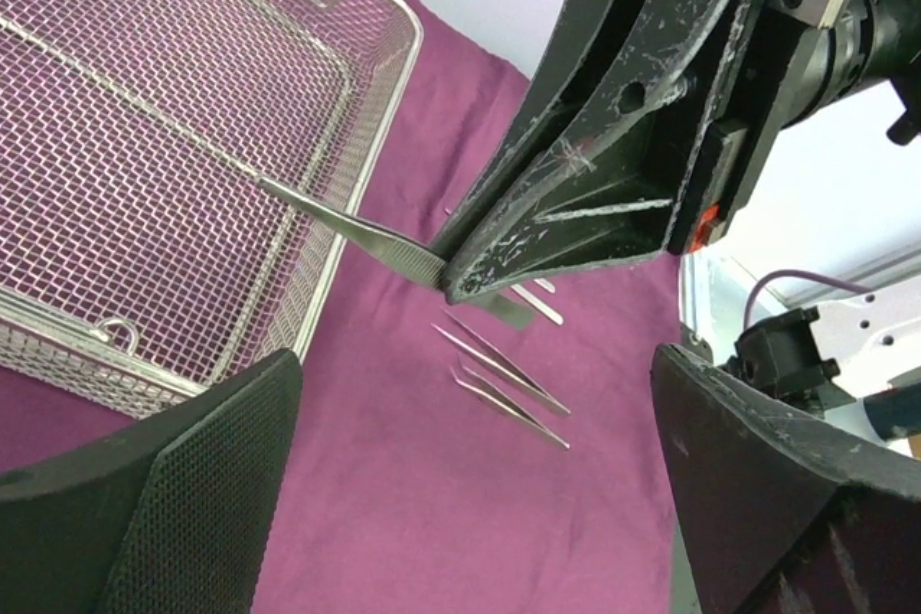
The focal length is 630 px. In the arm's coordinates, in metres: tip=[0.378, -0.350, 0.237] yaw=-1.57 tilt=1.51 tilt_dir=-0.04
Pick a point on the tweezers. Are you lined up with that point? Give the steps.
Tweezers: at (480, 386)
Where the gripper would land if lowered vertically: (210, 538)
Offset right in the image ≈ 0.159 m
Offset up in the image ≈ 0.127 m
Image right, in the arm's axes = (cos(yaw), sin(yaw)) = (cos(-1.57), sin(-1.57)) = (0.001, -1.000)
Image up, in the arm's axes = (-sin(yaw), cos(yaw)) = (1.000, 0.001)
Move = offset right × image right + offset up × image up = 0.159 × (0.001, -1.000) + 0.127 × (1.000, 0.001) = (0.127, -0.159) m
New position = tip + move = (0.378, -0.350) + (0.127, -0.159) = (0.505, -0.509) m
Distance to move = √(0.127² + (-0.159)²) = 0.203 m
Lined up (within 0.02 m)? 0.203 ≥ 0.02, so no
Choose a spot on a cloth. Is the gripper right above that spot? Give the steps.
Cloth: at (450, 523)
Where the gripper would land if lowered vertically: (210, 538)
Offset right in the image ≈ 0.138 m
Offset up in the image ≈ 0.030 m
Image right, in the arm's axes = (cos(yaw), sin(yaw)) = (cos(-1.57), sin(-1.57)) = (0.001, -1.000)
Image up, in the arm's axes = (-sin(yaw), cos(yaw)) = (1.000, 0.001)
Move = offset right × image right + offset up × image up = 0.138 × (0.001, -1.000) + 0.030 × (1.000, 0.001) = (0.030, -0.138) m
New position = tip + move = (0.378, -0.350) + (0.030, -0.138) = (0.408, -0.488) m
Distance to move = √(0.030² + (-0.138)²) = 0.141 m
Lined up (within 0.02 m)? 0.141 ≥ 0.02, so no
